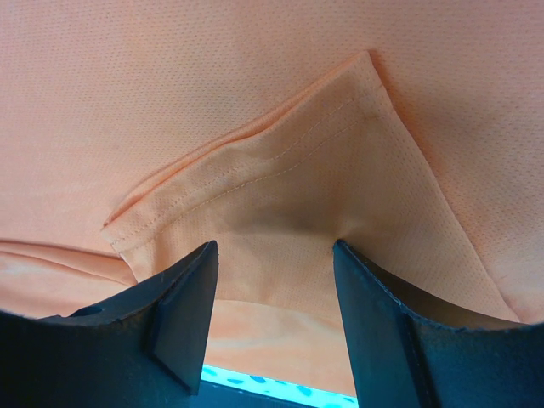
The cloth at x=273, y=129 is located 2 inches from the end effector's fingertips.
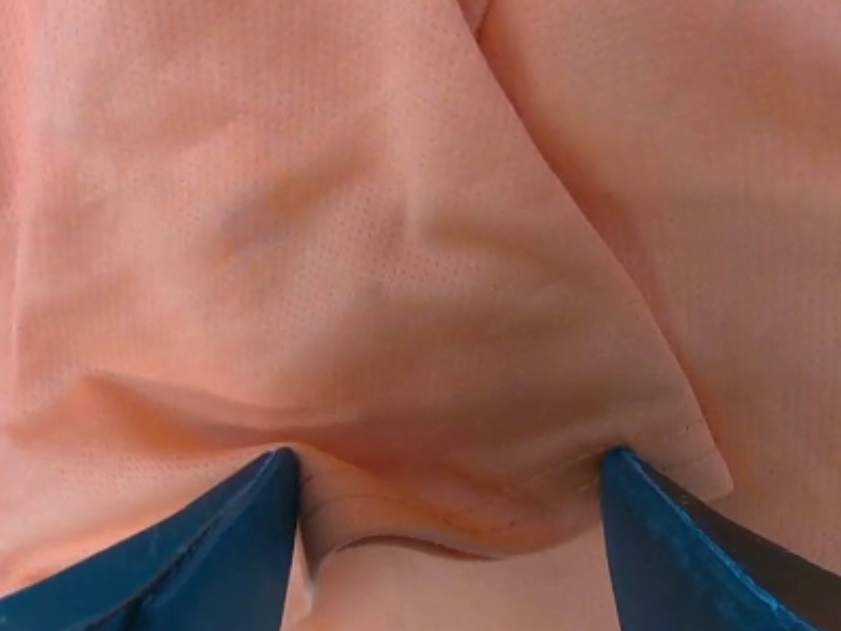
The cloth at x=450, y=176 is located 2 inches from the end effector's fingertips.
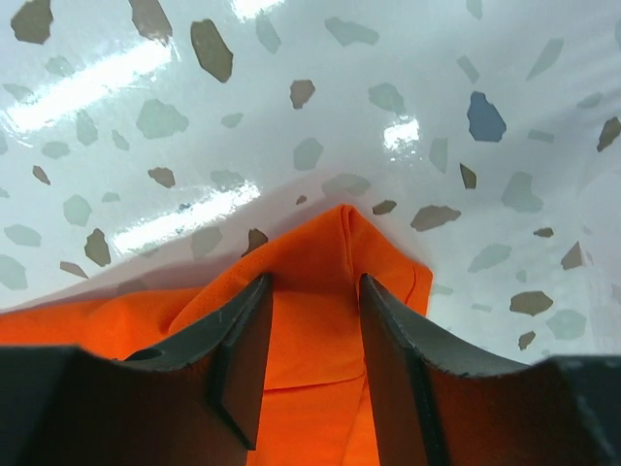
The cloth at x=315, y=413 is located 4 inches from the end effector's fingertips.
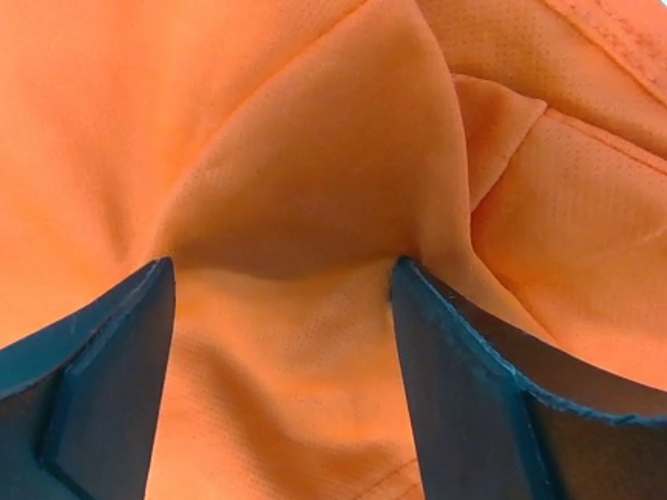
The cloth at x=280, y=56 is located 2 inches from the end effector's fingertips.
